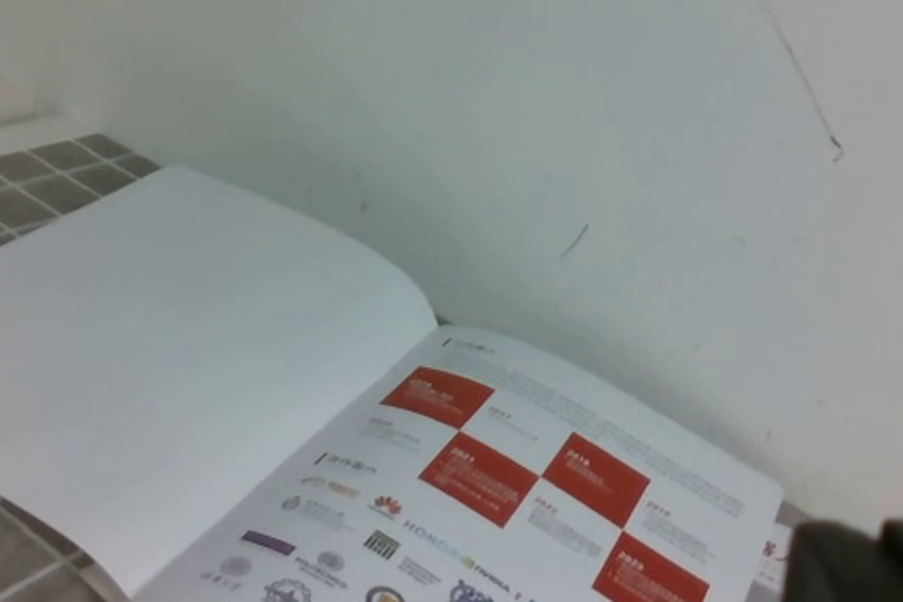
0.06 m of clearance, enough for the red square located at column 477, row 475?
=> Yes.
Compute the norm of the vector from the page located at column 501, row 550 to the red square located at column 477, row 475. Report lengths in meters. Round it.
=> 0.05 m.
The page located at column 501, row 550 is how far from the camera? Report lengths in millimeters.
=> 549 mm.
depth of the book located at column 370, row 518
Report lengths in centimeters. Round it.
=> 54 cm.
